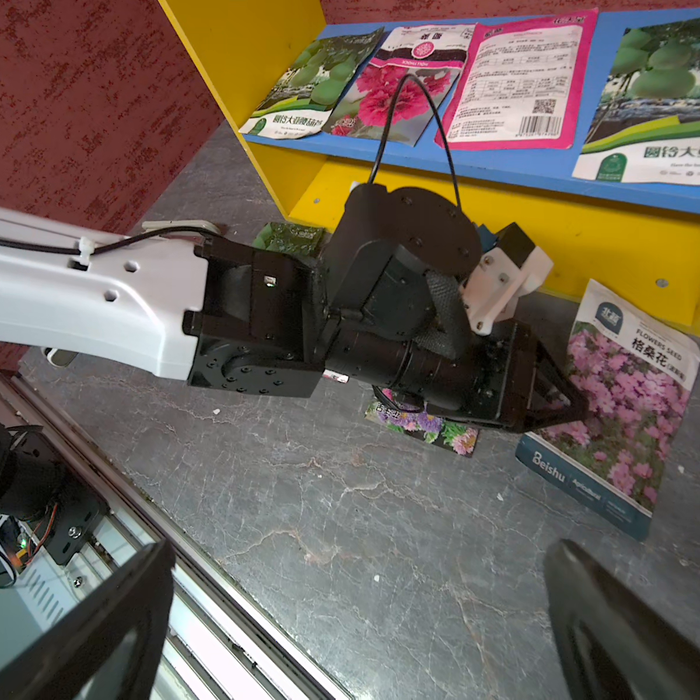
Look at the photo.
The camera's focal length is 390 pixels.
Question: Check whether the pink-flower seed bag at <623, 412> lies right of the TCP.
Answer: Yes

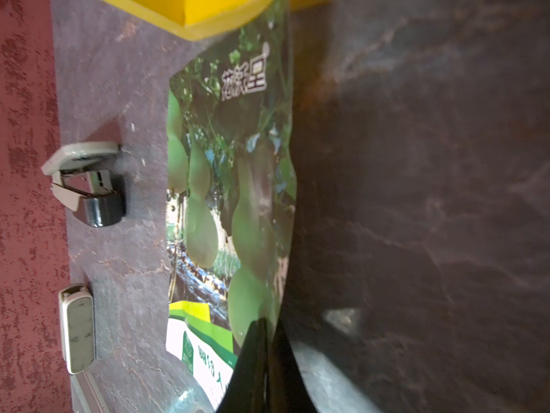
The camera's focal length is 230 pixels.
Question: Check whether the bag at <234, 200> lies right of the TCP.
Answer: No

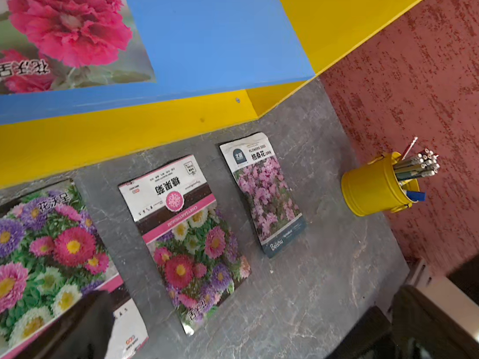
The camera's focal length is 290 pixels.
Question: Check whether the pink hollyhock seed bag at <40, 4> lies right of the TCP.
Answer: No

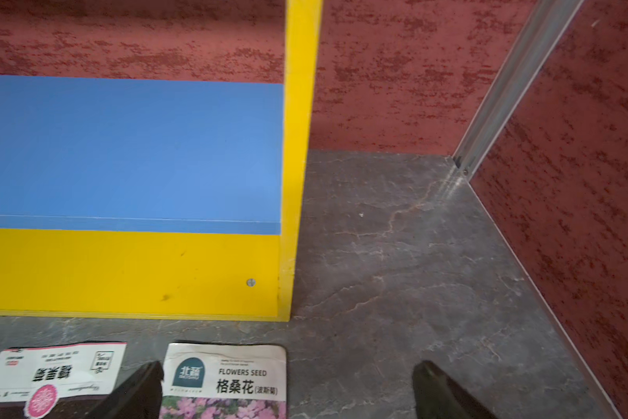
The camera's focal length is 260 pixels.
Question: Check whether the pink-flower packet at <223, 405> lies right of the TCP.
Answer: No

